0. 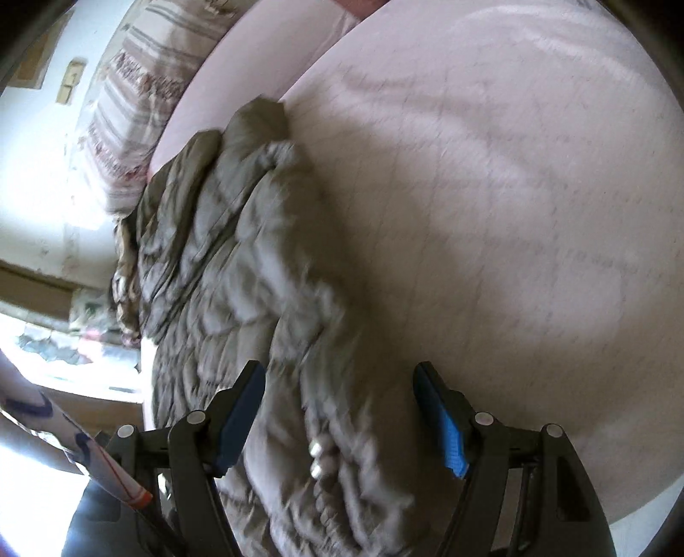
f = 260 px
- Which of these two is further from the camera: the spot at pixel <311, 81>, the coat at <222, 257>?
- The spot at pixel <311, 81>
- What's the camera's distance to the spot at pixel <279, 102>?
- 30.0 cm
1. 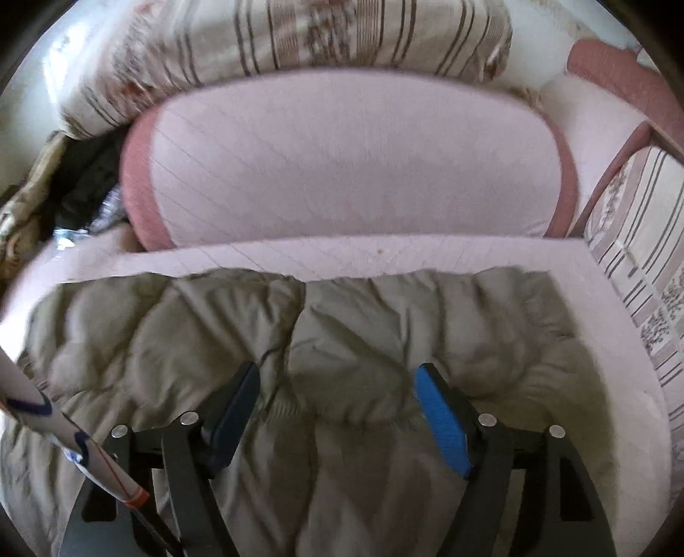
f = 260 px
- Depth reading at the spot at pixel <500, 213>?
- 32.8 cm
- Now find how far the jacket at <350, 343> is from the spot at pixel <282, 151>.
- 24.6 cm
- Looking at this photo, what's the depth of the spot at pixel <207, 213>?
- 30.3 cm
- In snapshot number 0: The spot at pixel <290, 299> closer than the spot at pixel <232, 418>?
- No
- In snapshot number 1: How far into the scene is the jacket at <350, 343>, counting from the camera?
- 12.9 cm
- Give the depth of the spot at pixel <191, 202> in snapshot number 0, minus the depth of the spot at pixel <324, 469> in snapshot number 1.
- 18.2 cm
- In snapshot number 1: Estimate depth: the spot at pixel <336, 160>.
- 27.7 cm
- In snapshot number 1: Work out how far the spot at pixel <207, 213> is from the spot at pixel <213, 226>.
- 2.0 cm
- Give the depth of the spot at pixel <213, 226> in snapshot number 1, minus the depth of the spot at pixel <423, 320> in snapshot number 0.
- 19.3 cm
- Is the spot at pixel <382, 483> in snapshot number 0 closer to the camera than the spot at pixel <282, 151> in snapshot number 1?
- Yes
